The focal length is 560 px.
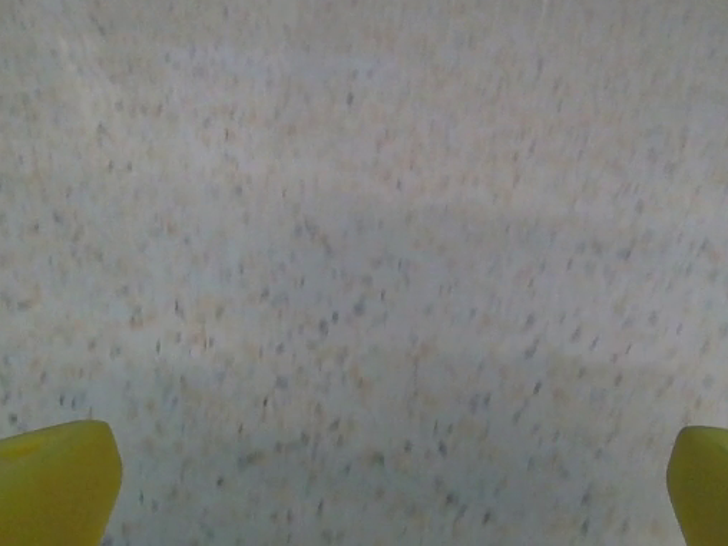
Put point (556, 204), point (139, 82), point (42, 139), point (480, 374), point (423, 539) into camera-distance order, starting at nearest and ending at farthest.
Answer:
point (423, 539)
point (480, 374)
point (556, 204)
point (42, 139)
point (139, 82)

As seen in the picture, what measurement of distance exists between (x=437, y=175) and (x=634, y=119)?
0.096 meters

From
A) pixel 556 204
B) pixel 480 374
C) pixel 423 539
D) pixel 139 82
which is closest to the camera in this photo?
pixel 423 539

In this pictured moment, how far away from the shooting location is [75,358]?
0.545ft

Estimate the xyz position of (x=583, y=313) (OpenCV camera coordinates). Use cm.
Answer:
(6.9, 1.3, 17.4)

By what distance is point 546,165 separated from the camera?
216mm

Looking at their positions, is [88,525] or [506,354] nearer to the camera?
[88,525]

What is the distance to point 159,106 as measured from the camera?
241mm

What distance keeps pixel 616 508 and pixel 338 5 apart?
0.878 ft

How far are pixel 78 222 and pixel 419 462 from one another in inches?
5.65

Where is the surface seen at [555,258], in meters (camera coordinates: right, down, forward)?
(0.065, -0.005, 0.187)

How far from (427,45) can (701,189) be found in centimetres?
14.2

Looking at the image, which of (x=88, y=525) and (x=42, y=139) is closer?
(x=88, y=525)

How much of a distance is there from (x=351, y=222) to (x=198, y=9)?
0.176 meters

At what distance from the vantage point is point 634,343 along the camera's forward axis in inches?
6.58

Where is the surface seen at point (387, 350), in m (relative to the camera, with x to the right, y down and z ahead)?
(0.007, 0.023, 0.167)

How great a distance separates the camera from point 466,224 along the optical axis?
0.197 metres

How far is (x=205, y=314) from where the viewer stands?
0.175m

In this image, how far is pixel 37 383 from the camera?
0.162 meters

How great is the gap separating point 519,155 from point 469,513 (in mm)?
139

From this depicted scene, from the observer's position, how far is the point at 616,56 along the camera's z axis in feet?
0.866

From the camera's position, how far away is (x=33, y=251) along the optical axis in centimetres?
19.2

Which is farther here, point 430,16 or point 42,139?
point 430,16
